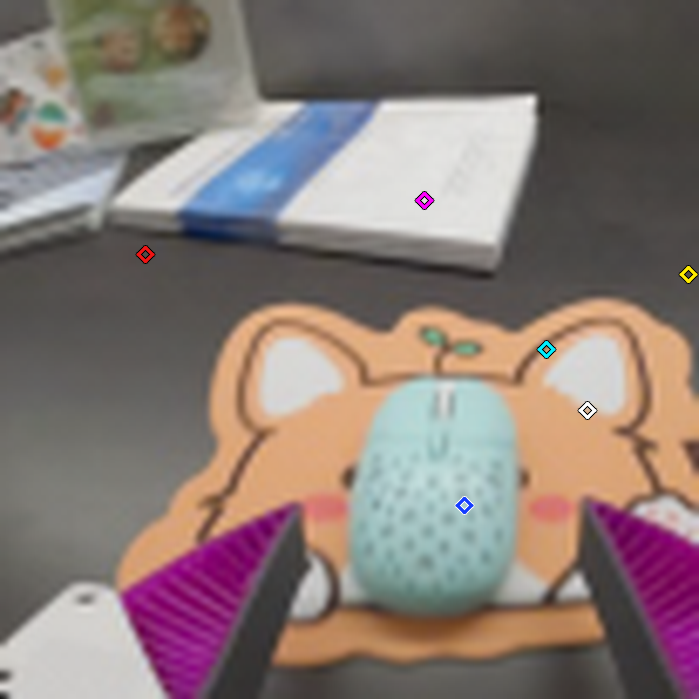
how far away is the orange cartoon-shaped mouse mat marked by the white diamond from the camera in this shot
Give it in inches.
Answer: 9.9 inches
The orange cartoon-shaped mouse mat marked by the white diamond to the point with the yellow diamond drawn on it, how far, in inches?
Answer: 5.6 inches
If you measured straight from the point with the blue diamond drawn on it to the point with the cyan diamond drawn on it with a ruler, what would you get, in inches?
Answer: 5.0 inches
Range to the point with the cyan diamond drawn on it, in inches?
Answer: 11.2 inches
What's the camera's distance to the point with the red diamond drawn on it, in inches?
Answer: 16.2 inches
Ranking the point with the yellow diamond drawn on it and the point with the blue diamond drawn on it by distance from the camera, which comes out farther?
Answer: The point with the yellow diamond drawn on it
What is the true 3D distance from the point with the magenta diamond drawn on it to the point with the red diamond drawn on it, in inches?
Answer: 8.0 inches
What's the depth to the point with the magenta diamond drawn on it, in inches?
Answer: 14.8 inches
